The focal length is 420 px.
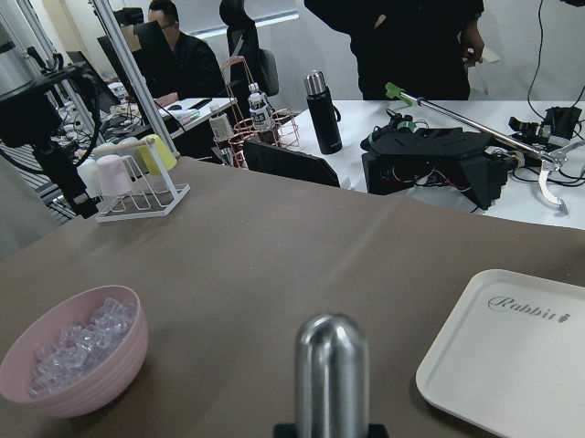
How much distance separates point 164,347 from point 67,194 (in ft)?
0.896

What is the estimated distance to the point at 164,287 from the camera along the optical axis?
2.555 ft

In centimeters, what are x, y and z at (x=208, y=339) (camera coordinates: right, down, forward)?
(-12.6, 18.3, 63.1)

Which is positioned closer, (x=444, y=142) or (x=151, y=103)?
(x=444, y=142)

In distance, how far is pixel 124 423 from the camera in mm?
546

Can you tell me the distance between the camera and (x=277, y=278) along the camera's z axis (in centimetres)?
70.3

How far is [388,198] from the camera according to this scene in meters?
0.808

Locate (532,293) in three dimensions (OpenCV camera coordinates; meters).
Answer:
(0.299, 0.095, 0.528)

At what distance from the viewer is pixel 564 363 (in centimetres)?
44.4

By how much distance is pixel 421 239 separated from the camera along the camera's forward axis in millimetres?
681

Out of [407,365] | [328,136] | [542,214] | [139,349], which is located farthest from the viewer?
[328,136]

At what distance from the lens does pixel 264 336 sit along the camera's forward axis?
603 millimetres

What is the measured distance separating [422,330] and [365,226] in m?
0.257

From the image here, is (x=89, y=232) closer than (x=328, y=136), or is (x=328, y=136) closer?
(x=89, y=232)

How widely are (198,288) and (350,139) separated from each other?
778mm

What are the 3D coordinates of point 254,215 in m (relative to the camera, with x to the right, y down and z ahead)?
(-0.083, -0.004, 0.902)

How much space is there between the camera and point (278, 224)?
2.774ft

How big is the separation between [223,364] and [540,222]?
24.40 inches

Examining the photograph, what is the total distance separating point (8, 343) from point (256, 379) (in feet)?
1.723

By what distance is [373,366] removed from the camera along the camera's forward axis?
51.1 cm

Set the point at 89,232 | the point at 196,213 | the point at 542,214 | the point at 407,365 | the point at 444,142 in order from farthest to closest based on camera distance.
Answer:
the point at 89,232 → the point at 196,213 → the point at 444,142 → the point at 542,214 → the point at 407,365

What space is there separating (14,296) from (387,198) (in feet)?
2.682
